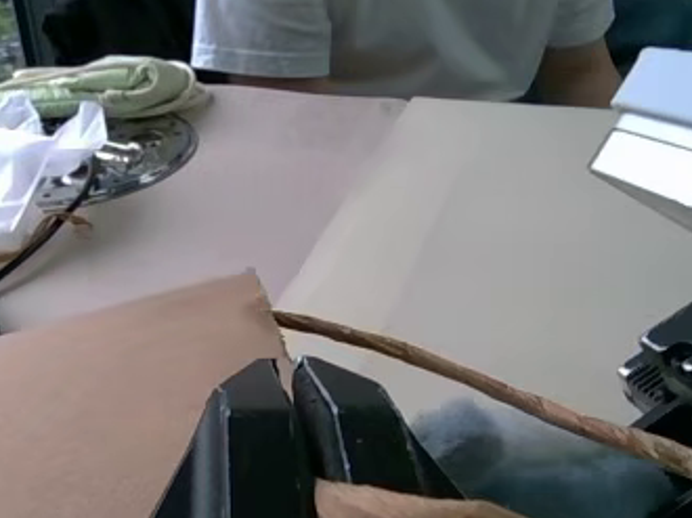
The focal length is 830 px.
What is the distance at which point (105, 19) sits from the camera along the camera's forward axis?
853 mm

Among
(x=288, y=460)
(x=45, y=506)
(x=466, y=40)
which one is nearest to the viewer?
(x=288, y=460)

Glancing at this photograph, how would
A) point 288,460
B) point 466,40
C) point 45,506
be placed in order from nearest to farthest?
point 288,460, point 45,506, point 466,40

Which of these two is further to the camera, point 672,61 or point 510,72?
point 510,72

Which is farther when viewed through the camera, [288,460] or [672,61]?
[672,61]

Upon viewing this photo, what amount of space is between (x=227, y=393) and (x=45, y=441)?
76 mm

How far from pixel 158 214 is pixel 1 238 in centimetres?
10.3

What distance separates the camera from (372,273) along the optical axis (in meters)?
0.48

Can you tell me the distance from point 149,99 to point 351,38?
25.2 centimetres

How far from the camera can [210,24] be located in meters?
0.84

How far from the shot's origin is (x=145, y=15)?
879mm

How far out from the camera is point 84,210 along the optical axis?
1.799 ft

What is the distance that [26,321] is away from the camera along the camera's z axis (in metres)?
0.43

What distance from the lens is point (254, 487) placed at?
65 millimetres

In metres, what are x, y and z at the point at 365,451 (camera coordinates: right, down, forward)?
(0.002, 0.017, 0.070)

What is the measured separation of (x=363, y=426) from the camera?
0.242ft

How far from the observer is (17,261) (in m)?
0.48

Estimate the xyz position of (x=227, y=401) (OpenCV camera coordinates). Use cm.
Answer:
(-1.1, 1.3, 7.6)

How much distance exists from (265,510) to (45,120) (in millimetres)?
657

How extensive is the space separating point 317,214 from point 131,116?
0.24 m

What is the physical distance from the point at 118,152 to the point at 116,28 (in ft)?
0.98

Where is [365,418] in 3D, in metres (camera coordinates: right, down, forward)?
(0.002, 0.015, 0.075)

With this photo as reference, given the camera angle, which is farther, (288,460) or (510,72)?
(510,72)
